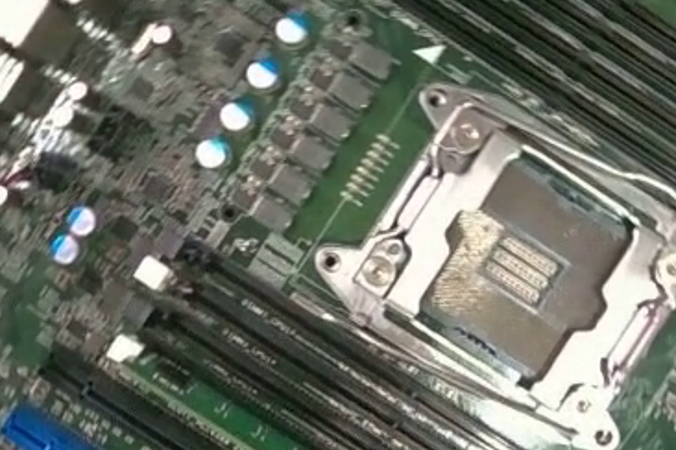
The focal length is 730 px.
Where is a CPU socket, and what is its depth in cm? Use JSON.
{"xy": [523, 266], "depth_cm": 20.8}
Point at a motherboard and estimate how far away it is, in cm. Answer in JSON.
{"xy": [403, 196], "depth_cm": 20.7}
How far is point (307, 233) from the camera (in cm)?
21.1
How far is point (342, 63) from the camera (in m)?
0.209
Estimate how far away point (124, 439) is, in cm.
21.3
